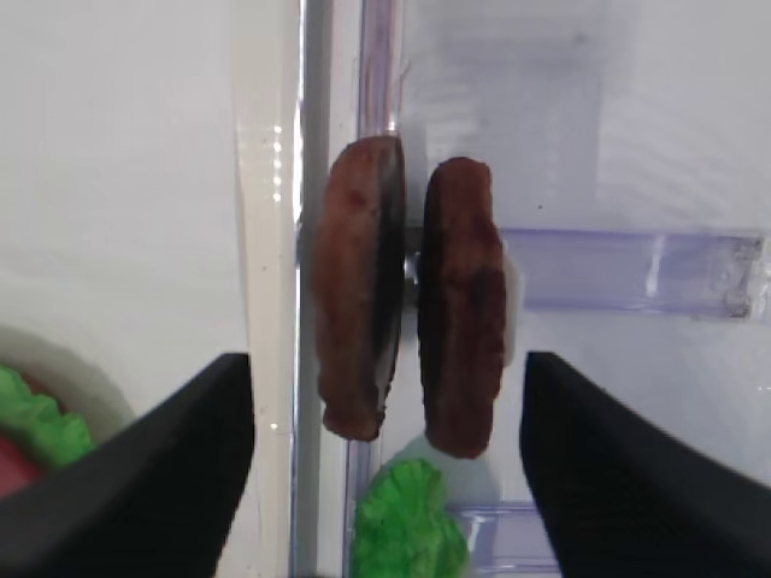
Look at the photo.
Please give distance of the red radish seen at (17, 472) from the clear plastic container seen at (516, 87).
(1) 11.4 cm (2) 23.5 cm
2
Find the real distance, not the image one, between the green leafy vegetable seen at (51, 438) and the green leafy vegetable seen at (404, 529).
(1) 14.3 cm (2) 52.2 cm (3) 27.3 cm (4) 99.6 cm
1
